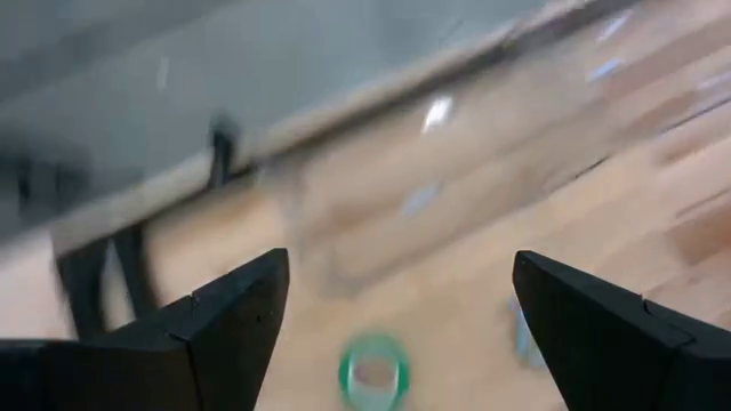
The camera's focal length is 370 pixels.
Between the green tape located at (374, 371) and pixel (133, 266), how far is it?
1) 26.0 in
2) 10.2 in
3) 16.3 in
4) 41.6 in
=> 2) 10.2 in
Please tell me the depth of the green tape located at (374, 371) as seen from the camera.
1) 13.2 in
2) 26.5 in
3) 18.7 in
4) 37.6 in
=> 1) 13.2 in
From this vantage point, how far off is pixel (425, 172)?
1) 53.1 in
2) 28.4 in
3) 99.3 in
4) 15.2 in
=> 4) 15.2 in
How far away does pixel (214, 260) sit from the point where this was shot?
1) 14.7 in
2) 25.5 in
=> 1) 14.7 in
